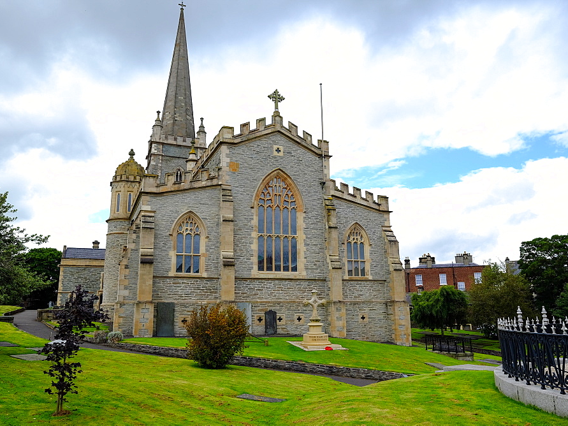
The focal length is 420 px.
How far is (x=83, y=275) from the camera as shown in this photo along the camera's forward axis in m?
51.2

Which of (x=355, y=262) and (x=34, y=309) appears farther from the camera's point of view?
(x=34, y=309)

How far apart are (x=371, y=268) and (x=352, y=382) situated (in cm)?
1522

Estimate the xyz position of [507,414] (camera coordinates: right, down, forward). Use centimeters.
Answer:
(388, 349, 726)

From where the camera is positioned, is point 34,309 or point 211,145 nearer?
point 211,145

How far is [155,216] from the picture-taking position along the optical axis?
26.4 metres

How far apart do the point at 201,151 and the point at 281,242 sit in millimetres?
21056

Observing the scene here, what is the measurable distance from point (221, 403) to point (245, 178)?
2002 centimetres

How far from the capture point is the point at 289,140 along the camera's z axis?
3113 cm

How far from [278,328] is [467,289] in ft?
144

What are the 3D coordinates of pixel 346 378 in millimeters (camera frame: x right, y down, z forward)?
(2677, 7098, 17926)

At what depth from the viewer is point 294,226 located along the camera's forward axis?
30.4 m

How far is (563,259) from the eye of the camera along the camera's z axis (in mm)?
40536

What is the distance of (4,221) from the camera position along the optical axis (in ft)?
58.6

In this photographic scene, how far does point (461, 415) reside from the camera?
765 centimetres

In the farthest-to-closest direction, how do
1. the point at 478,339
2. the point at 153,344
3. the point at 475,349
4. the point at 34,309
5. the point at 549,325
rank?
the point at 34,309, the point at 478,339, the point at 475,349, the point at 153,344, the point at 549,325

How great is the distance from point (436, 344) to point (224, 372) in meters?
25.8

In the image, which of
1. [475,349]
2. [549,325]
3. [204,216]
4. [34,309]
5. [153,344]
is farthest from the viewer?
[34,309]

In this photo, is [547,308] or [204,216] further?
[547,308]

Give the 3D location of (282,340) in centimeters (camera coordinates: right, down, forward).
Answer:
(-8, 765, 2498)

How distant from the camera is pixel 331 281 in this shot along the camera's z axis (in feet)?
95.2

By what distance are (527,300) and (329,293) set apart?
24296 millimetres

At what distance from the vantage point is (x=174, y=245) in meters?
26.6
